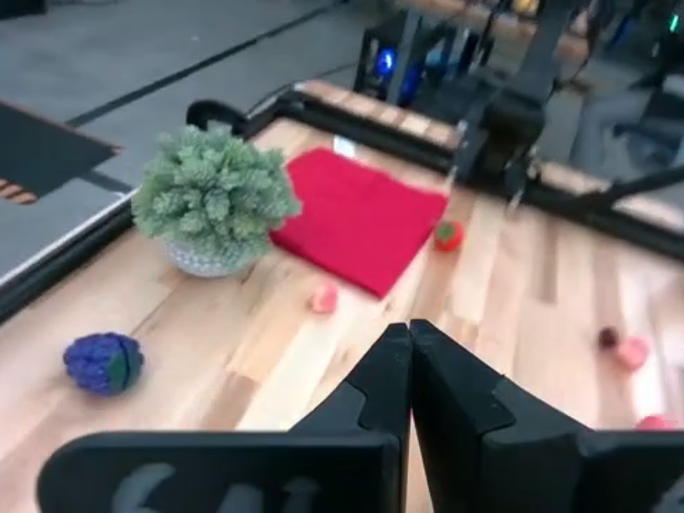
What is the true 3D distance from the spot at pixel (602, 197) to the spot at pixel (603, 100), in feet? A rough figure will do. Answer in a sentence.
The direct distance between the spot at pixel (602, 197) and the spot at pixel (603, 100) works out to 6 feet.
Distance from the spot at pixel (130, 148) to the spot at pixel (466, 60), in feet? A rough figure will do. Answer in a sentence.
A string stretched from the spot at pixel (466, 60) to the spot at pixel (130, 148) would measure 7 feet.
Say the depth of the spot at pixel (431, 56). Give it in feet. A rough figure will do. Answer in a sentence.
Along the camera's viewing axis, the spot at pixel (431, 56) is 10 feet out.
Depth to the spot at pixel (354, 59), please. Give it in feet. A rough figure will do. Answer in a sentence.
The spot at pixel (354, 59) sits 11 feet from the camera.
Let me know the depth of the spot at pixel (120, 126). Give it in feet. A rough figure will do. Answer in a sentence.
From the lens, the spot at pixel (120, 126) is about 8 feet away.
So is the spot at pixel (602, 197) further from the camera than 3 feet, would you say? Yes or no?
No.
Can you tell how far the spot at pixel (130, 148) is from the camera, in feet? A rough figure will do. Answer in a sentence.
The spot at pixel (130, 148) lies at roughly 7 feet from the camera.
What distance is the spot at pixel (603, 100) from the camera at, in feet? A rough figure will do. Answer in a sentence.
The distance between the camera and the spot at pixel (603, 100) comes out to 7 feet.
